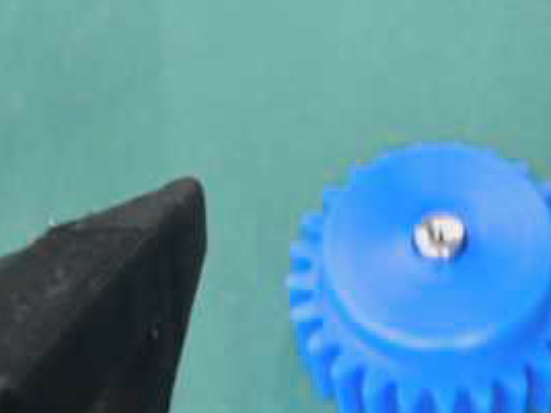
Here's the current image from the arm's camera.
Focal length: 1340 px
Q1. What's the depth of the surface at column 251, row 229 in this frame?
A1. 15.1 in

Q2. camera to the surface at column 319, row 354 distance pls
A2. 13.0 in

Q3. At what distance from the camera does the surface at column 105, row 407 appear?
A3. 5.1 in

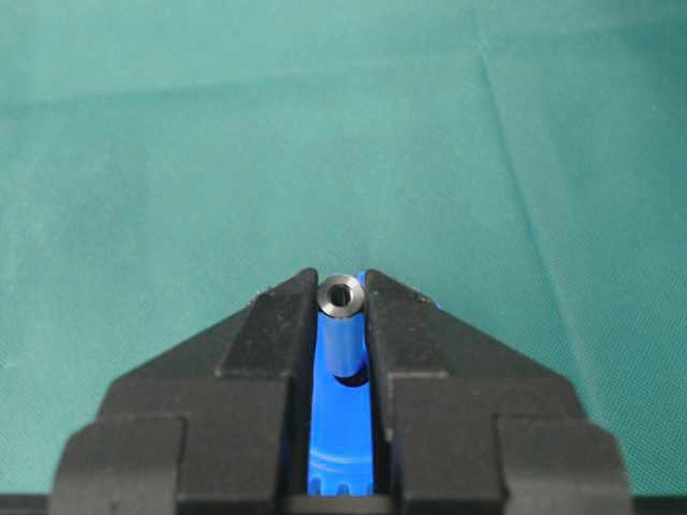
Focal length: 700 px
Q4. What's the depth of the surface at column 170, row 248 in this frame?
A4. 11.2 in

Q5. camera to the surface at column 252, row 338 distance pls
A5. 4.3 in

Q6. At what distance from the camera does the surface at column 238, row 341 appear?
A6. 4.2 in

